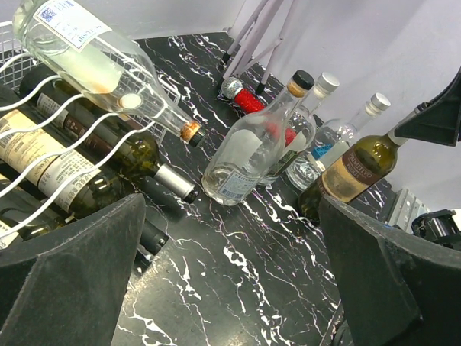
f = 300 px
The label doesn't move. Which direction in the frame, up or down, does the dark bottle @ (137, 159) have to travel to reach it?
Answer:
up
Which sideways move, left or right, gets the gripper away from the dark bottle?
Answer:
right
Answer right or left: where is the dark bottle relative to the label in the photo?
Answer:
right
